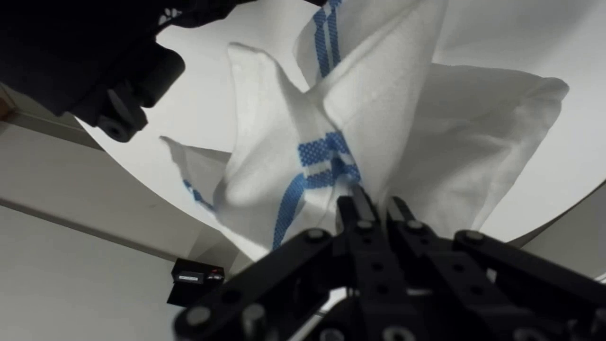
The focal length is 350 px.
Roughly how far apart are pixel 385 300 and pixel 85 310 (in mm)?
2077

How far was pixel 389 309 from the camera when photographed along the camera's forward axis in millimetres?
79

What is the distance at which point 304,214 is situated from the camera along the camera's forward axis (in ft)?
0.579

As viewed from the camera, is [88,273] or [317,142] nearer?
[317,142]

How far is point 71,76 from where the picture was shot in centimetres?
23.9

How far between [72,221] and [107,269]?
34.5 cm

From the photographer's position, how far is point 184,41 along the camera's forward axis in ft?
1.677

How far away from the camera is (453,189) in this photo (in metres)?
0.172

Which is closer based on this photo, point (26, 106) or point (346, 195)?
point (346, 195)

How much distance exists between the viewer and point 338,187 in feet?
0.559

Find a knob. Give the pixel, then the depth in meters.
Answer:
(163, 71), 0.288 meters

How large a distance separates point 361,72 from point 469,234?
87mm

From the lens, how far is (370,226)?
0.127 m

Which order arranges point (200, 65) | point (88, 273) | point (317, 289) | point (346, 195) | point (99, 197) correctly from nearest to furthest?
point (317, 289) < point (346, 195) < point (200, 65) < point (88, 273) < point (99, 197)

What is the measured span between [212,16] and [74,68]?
8.25 inches

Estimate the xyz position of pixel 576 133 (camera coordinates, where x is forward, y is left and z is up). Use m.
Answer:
(0.452, -0.356, 0.048)

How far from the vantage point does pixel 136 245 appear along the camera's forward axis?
1.949 meters

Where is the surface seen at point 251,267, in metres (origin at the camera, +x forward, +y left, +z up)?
(0.103, 0.015, -0.029)
